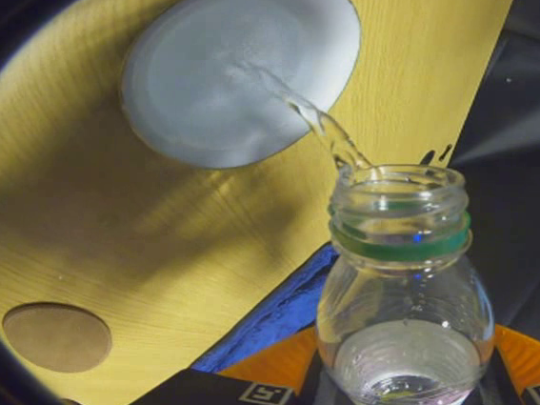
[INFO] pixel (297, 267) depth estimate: 33.4 cm
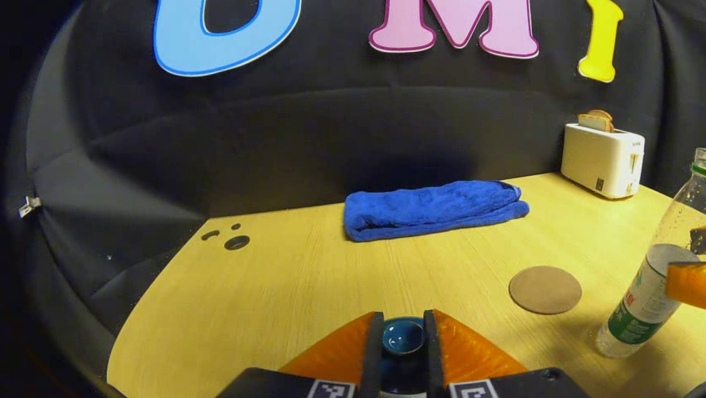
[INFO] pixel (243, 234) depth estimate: 55.0 cm
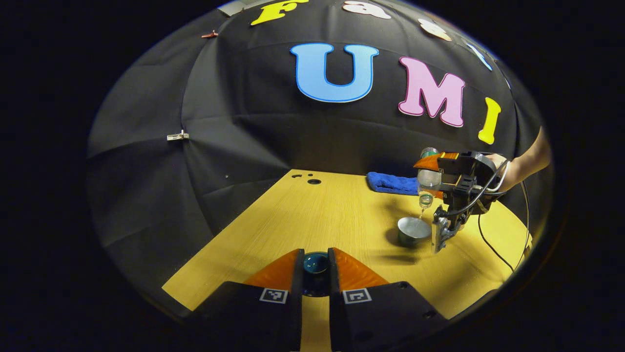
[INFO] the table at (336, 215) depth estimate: 41.4 cm
